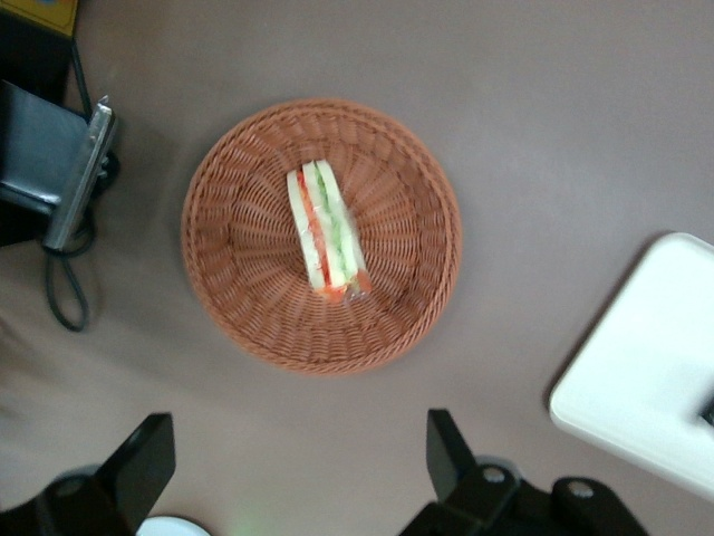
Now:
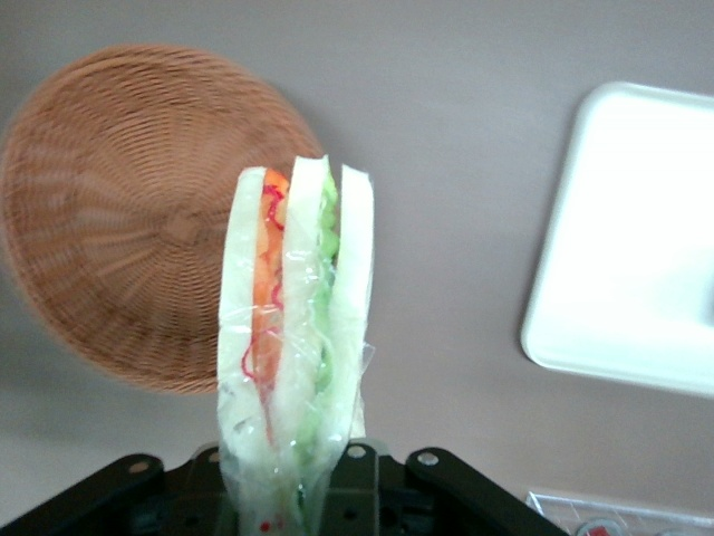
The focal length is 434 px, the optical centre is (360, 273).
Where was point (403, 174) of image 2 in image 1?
[506, 248]
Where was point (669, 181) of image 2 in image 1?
[697, 312]
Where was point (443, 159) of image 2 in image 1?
[540, 246]
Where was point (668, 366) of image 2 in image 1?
[650, 445]
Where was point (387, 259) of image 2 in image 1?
[472, 307]
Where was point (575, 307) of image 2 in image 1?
[597, 383]
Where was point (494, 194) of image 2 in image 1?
[568, 284]
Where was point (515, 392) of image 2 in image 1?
[531, 433]
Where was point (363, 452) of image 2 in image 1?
on the gripper
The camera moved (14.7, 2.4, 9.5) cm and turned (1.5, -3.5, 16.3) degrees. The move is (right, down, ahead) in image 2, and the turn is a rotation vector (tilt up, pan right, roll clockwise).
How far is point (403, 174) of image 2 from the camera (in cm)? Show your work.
Same point in image 1: (506, 248)
Lens distortion: small
Corrected for the turn = (506, 248) rotated by (-1.5, 3.5, -16.3) degrees = (524, 214)
Shift in x = 524 − 403 = 121 px
Pixels from centre = 524 − 360 = 164 px
Depth = (focal length × move right − pixels from centre × move ahead) ÷ shift = (434 × 14.7 − 164 × 9.5) ÷ 121 = (6379.8 − 1558) ÷ 121 = 4821.8 ÷ 121 = 39.8 cm
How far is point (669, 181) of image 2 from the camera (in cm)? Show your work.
Same point in image 1: (697, 312)
Lens distortion: small
Corrected for the turn = (697, 312) rotated by (-1.5, 3.5, -16.3) degrees = (740, 221)
Shift in x = 740 − 669 = 71 px
Pixels from centre = 740 − 360 = 380 px
Depth = (focal length × move right − pixels from centre × move ahead) ÷ shift = (434 × 14.7 − 380 × 9.5) ÷ 71 = (6379.8 − 3610) ÷ 71 = 2769.8 ÷ 71 = 39.0 cm
